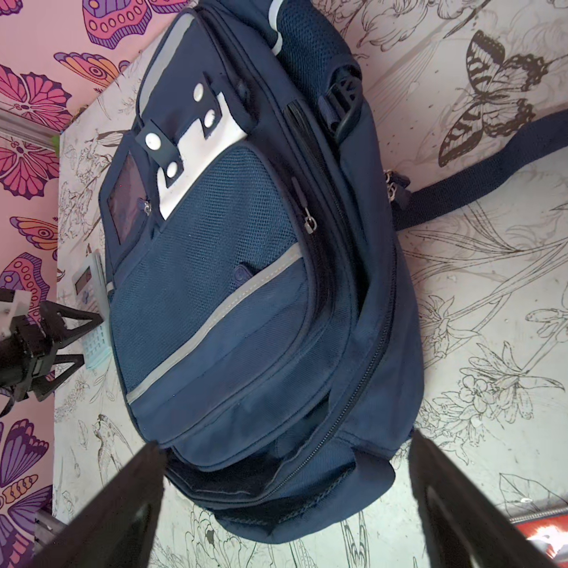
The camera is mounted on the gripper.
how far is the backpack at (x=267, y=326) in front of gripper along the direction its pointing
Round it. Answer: roughly 11 cm
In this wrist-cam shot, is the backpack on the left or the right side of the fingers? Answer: left
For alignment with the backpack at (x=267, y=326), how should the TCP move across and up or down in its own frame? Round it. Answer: 1 cm left, then 3 cm down
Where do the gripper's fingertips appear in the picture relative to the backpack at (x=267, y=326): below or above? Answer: below
